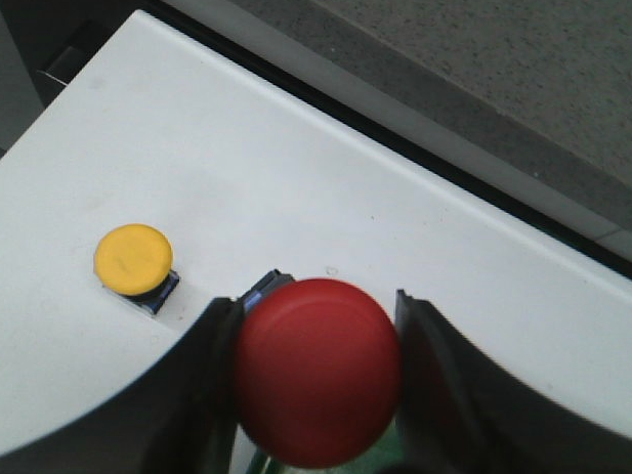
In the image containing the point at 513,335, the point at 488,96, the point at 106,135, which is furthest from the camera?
the point at 513,335

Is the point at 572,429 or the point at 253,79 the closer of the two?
the point at 572,429

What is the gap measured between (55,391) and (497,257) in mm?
320

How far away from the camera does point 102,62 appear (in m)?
0.372

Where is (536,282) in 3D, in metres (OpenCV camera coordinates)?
(0.173, 0.035, 0.399)

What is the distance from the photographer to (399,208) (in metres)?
0.392

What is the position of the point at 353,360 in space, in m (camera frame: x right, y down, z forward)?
(0.008, 0.026, 0.107)

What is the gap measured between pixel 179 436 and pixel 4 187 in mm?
320

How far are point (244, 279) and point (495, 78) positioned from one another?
0.703ft

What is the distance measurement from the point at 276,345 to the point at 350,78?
29.2 cm

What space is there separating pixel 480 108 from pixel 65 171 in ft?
0.918

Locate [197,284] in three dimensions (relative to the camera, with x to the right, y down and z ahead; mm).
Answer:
(-80, 31, 338)

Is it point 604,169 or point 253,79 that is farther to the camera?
point 253,79

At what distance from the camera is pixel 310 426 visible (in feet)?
0.340

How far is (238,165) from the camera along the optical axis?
1.221 ft

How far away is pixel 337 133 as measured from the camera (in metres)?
0.401

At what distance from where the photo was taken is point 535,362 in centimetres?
37.7

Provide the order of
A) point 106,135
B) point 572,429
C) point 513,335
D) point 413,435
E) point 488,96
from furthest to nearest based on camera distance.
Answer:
point 513,335, point 106,135, point 488,96, point 413,435, point 572,429

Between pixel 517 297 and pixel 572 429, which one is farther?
pixel 517 297

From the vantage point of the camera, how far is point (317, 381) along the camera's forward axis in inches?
4.14

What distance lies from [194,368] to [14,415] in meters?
0.267

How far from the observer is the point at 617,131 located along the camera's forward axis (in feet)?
1.102

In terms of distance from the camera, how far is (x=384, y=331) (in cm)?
11.2
